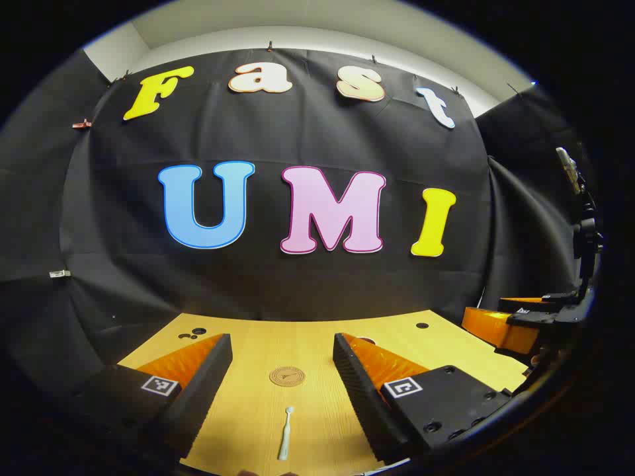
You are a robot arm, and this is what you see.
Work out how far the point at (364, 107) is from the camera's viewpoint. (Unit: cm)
Maybe 65.3 cm.
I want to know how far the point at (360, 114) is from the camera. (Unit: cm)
About 66.3 cm from the camera.
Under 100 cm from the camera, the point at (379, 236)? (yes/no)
Yes.
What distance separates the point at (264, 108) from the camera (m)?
Depth: 0.603 m.
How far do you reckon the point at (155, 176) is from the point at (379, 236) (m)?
roughly 0.829 m
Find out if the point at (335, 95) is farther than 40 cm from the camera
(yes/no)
Yes.
